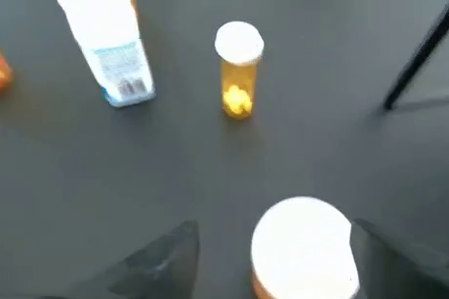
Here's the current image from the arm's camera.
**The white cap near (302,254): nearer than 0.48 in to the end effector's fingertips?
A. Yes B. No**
B

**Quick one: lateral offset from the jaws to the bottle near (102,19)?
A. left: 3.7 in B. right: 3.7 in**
A

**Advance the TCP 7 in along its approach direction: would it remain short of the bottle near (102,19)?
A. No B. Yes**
A

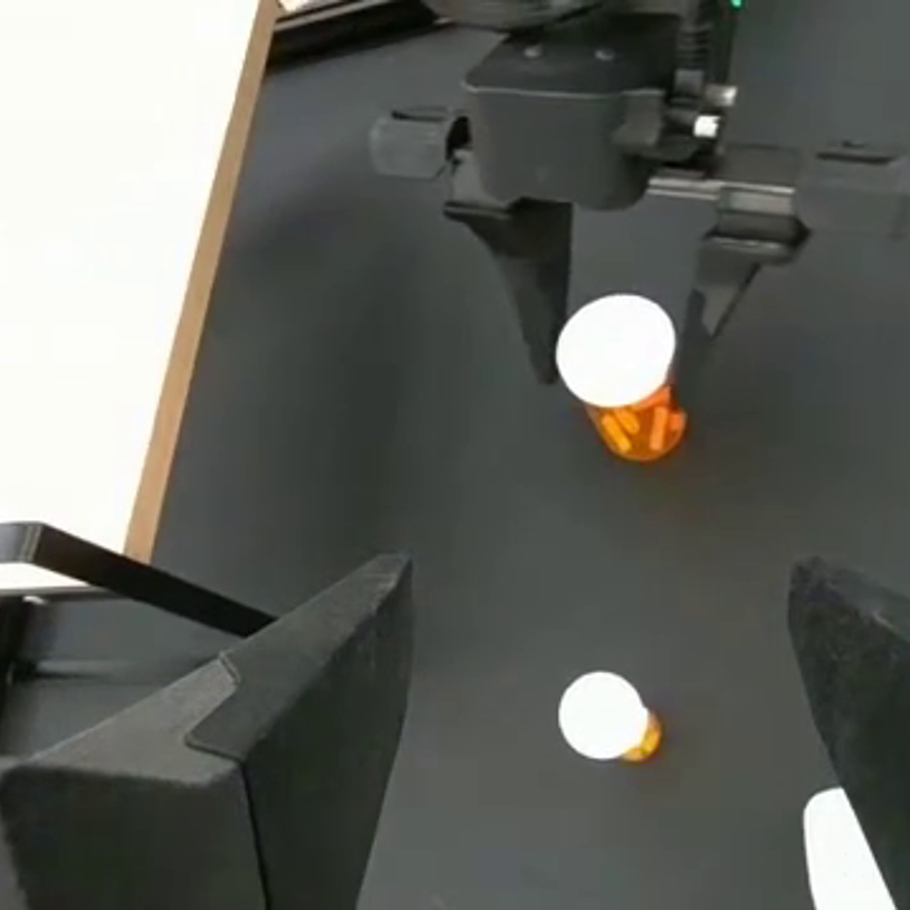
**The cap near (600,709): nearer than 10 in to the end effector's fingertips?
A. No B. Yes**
B

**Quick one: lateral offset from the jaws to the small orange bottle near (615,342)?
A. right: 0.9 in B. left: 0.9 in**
A

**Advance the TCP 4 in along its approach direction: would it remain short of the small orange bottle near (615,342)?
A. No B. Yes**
B

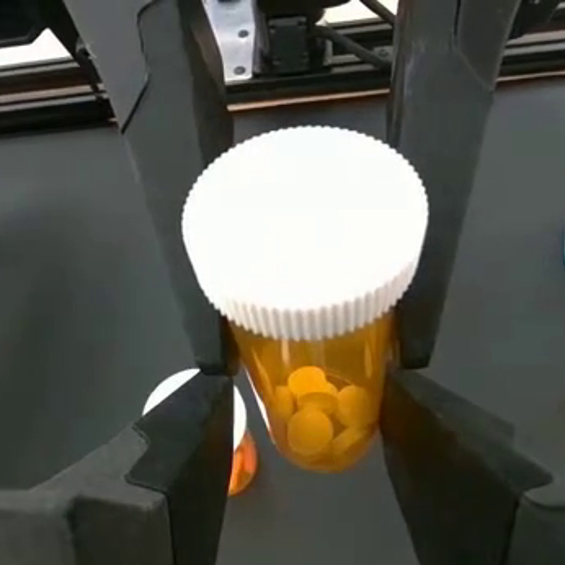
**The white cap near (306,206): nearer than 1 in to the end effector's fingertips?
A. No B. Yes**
A

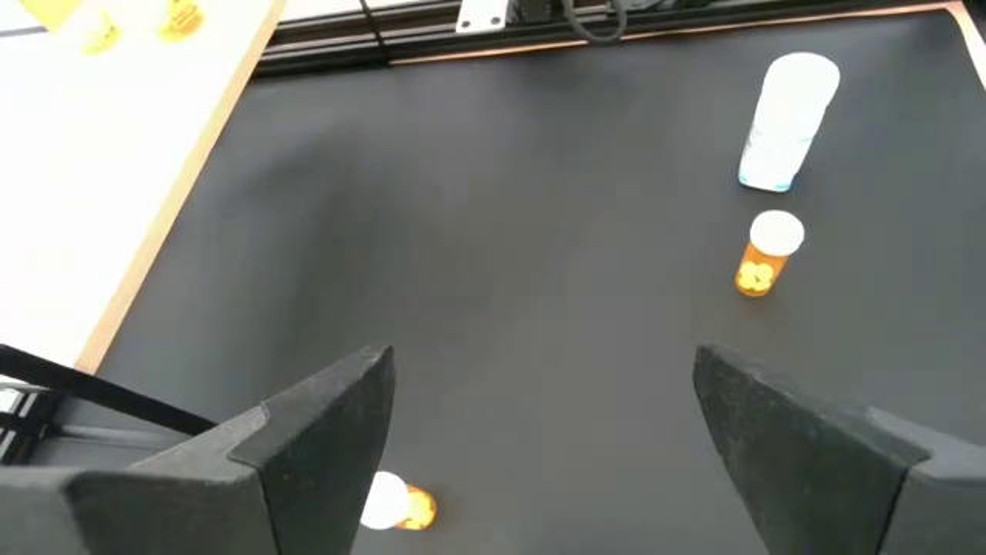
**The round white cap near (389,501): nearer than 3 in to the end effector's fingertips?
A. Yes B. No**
B

